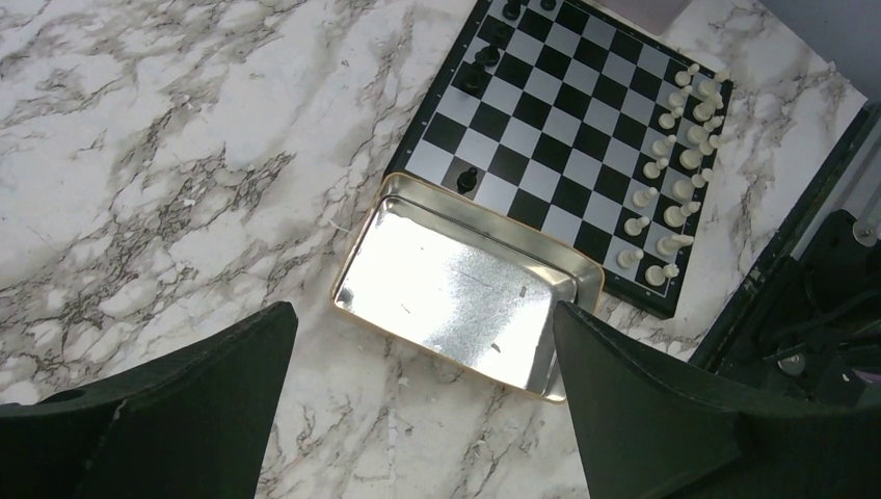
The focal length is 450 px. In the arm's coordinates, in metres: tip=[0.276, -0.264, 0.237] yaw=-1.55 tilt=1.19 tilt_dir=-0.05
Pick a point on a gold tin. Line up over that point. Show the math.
Gold tin: pixel (468, 296)
Going straight down, the gripper lands at: (384, 364)
Error right in the picture ≈ 0.068 m
Error up in the picture ≈ 0.056 m
Picture right, in the arm's axes = (cos(yaw), sin(yaw)) = (cos(-1.55), sin(-1.55)) = (0.021, -1.000)
Picture up, in the arm's axes = (-sin(yaw), cos(yaw)) = (1.000, 0.021)
Move = error right × picture right + error up × picture up = 0.068 × (0.021, -1.000) + 0.056 × (1.000, 0.021) = (0.057, -0.067) m
New position = tip + move = (0.276, -0.264) + (0.057, -0.067) = (0.333, -0.331) m
Distance to move = √(0.057² + (-0.067)²) = 0.088 m
Lined up before moving (within 0.02 m)? 0.088 ≥ 0.02, so no
